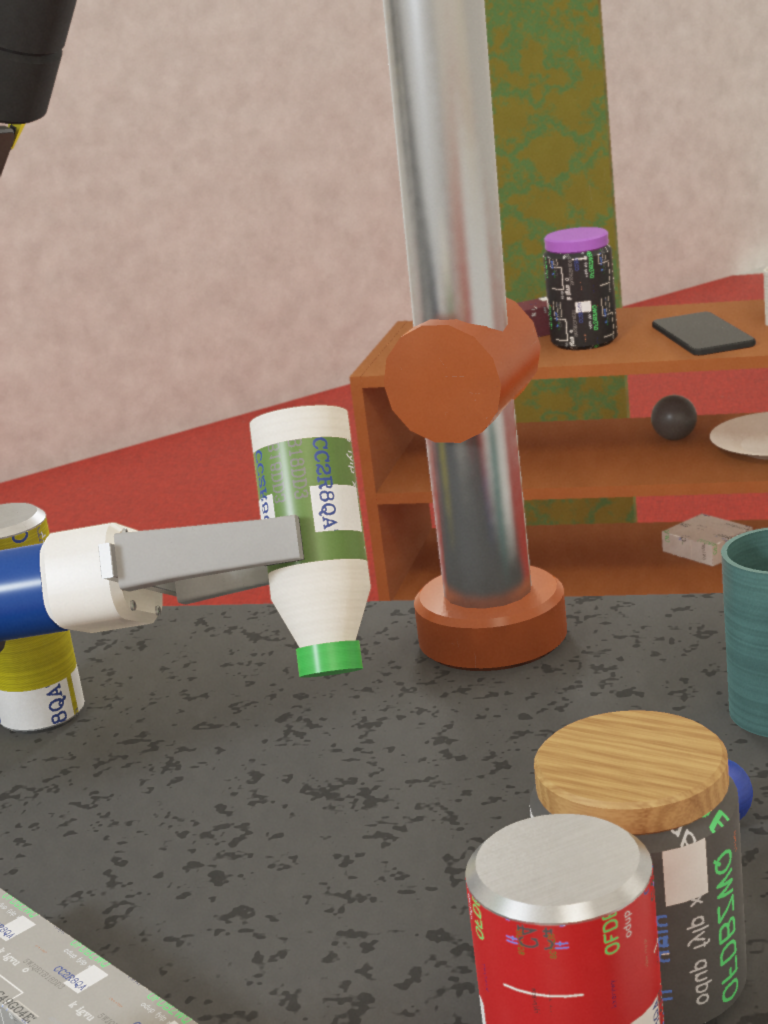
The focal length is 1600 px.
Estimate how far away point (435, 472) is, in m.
0.97
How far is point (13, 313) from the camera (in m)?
3.96
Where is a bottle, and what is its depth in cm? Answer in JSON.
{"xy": [329, 527], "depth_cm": 73.7}
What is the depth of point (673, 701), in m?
0.92
